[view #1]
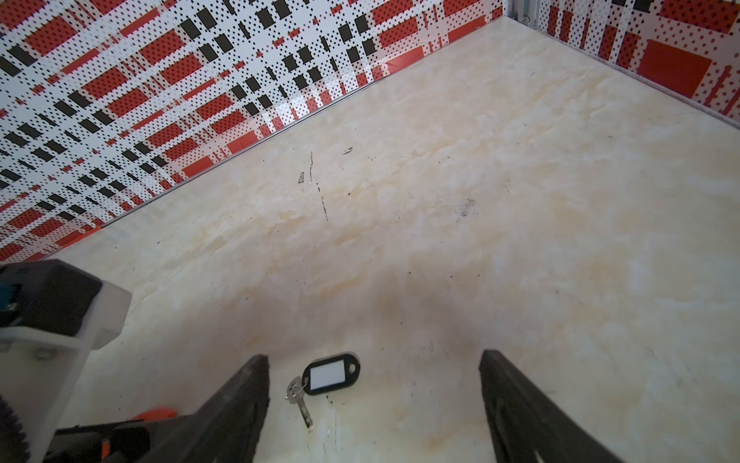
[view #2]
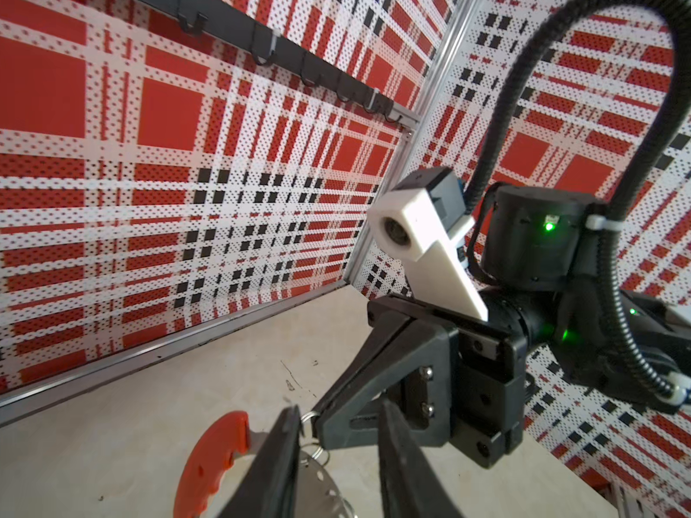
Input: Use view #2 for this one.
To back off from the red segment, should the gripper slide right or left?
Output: right
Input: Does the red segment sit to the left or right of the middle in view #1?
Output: right
